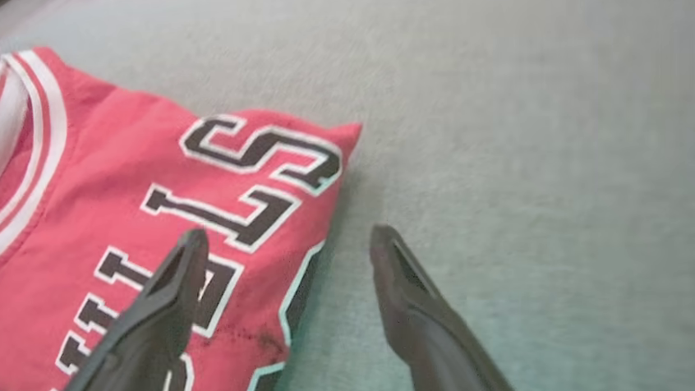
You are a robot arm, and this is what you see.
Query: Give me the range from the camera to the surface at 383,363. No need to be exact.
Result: It's roughly 6 in from the lens.
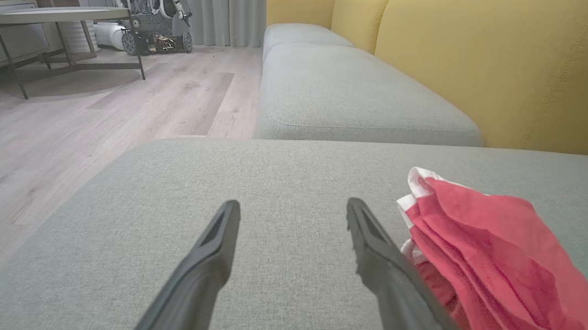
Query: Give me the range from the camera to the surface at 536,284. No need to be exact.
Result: It's roughly 6 in from the lens.
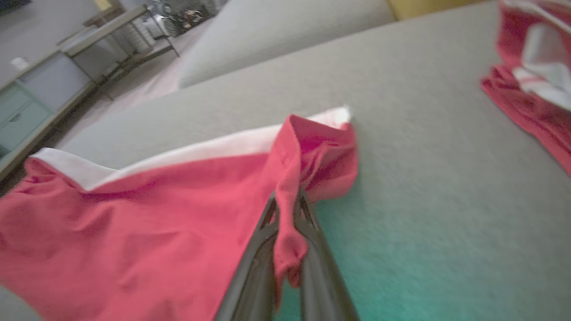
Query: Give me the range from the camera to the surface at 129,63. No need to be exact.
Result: It's roughly 97 in from the lens.
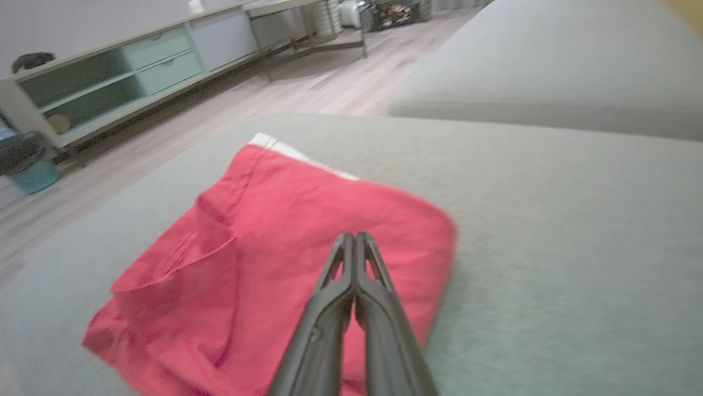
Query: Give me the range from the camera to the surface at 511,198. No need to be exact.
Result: It's roughly 9 in from the lens.
